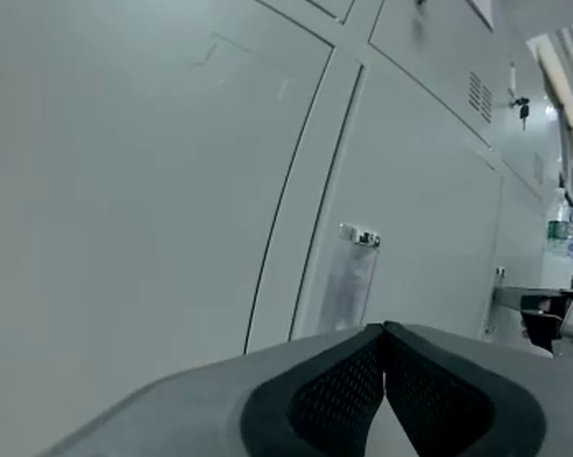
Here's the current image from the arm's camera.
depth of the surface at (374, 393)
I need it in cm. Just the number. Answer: 9.3
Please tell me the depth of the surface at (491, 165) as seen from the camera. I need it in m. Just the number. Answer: 0.272
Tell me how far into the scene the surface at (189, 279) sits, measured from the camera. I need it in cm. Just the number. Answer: 16.4
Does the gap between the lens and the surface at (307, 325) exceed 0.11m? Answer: yep
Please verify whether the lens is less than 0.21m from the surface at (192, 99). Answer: yep
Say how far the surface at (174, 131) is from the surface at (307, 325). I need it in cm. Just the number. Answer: 16.3
